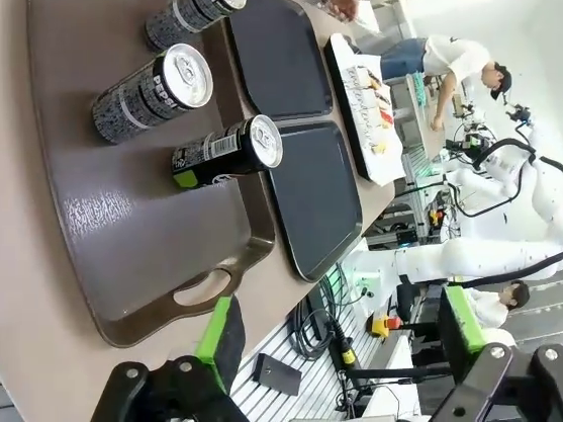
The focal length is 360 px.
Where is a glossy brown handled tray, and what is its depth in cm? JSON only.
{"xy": [144, 239], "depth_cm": 32.6}
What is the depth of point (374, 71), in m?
0.98
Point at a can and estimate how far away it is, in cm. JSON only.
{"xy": [247, 148], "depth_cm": 31.8}
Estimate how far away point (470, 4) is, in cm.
348.0
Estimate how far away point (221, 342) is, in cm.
10.5
